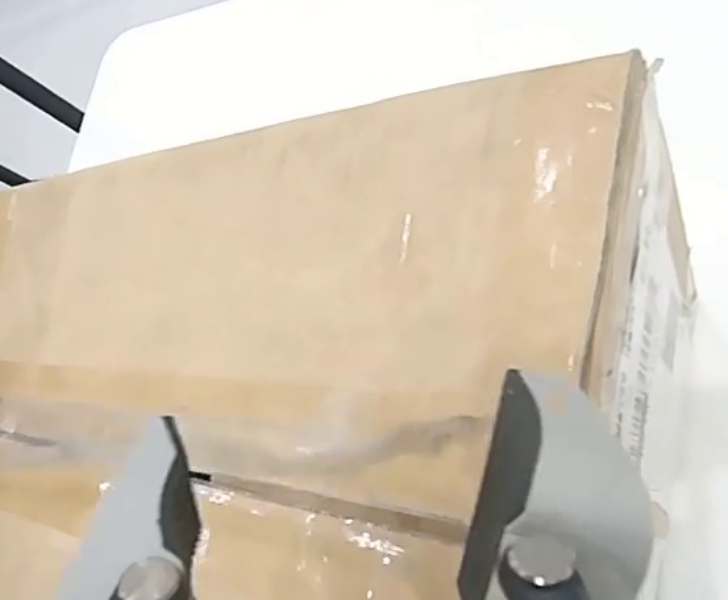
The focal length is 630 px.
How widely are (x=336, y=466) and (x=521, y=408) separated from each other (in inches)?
3.26

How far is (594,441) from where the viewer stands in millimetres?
94

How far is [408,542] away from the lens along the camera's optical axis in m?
0.155

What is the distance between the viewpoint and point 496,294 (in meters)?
0.162

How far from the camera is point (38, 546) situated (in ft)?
0.738

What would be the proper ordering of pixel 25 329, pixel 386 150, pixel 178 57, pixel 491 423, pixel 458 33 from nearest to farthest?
1. pixel 491 423
2. pixel 386 150
3. pixel 25 329
4. pixel 458 33
5. pixel 178 57

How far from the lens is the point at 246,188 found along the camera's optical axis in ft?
0.737

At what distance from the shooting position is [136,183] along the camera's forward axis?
0.260 metres

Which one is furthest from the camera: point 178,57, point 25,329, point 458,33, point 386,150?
point 178,57

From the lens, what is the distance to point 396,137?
7.68 inches

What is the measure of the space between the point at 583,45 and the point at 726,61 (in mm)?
76

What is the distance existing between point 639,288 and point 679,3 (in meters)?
0.245

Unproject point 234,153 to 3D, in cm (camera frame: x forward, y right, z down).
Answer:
(23.2, -4.6, -4.9)

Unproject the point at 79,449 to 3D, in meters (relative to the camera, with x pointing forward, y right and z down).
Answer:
(0.234, -0.108, 0.058)

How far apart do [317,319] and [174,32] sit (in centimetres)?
50.4

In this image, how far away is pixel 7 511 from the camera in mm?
243

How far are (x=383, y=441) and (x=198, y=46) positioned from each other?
0.501 metres

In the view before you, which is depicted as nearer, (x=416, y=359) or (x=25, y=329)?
(x=416, y=359)

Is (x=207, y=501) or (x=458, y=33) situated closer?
(x=207, y=501)

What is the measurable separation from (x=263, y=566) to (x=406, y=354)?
73 mm

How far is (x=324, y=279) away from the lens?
7.68 inches

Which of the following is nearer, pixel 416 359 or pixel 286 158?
pixel 416 359

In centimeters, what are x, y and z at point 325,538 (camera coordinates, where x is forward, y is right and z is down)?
(16.7, -1.1, 6.6)
